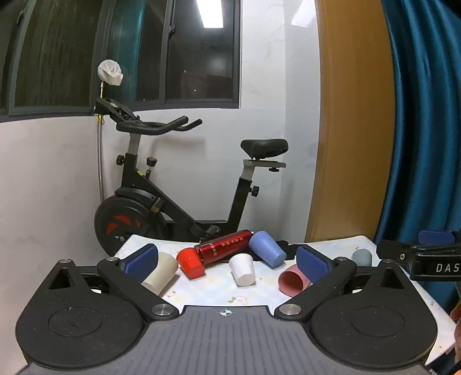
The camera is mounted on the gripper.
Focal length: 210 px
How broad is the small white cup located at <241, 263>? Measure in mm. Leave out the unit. 55
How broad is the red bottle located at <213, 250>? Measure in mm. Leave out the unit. 53
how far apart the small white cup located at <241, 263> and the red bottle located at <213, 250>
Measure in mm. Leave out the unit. 91
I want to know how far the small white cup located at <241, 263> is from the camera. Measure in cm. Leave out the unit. 49.7
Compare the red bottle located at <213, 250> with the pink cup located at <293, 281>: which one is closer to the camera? pink cup
